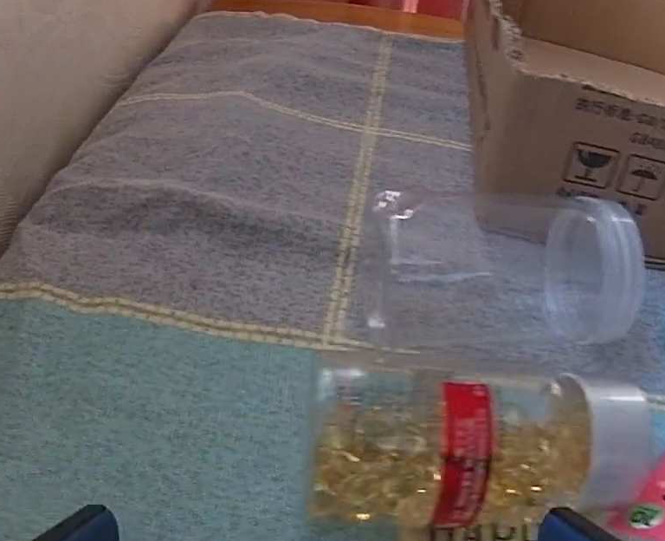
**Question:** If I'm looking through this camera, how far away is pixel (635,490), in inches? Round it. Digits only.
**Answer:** 6

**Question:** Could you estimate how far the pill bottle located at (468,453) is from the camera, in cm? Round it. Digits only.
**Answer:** 15

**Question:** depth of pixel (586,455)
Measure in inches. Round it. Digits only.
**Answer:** 6

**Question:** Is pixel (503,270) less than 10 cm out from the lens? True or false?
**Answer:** false

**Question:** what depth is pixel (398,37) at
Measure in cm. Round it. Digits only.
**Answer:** 44

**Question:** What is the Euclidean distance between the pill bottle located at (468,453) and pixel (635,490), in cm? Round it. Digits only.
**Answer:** 5

